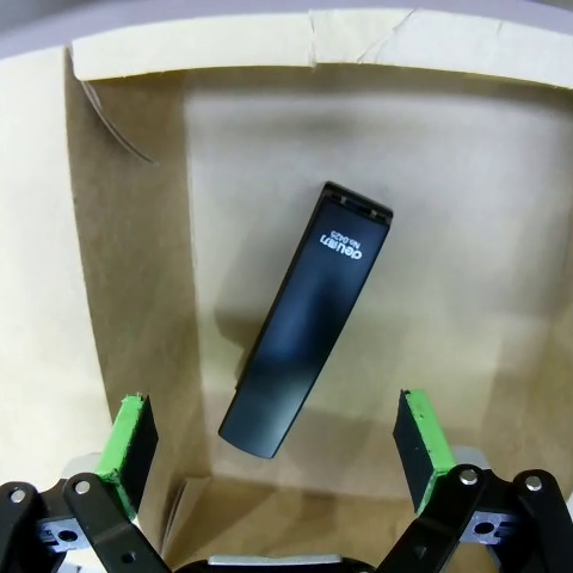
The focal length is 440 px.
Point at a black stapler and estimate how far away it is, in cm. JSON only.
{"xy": [306, 324], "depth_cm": 16.8}
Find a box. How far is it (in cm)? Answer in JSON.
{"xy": [491, 215], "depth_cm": 17.1}
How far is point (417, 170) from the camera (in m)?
0.17
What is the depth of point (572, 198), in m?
0.15
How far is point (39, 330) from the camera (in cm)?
14.7
